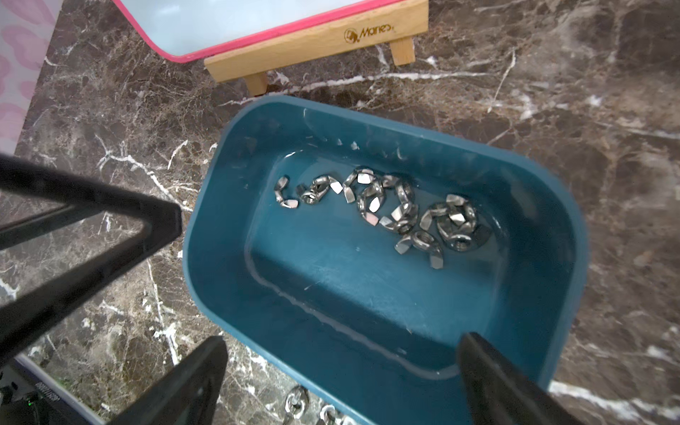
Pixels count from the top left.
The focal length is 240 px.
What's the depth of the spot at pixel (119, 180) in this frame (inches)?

12.5

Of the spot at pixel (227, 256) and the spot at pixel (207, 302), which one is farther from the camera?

spot at pixel (227, 256)

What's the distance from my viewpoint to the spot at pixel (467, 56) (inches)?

8.3

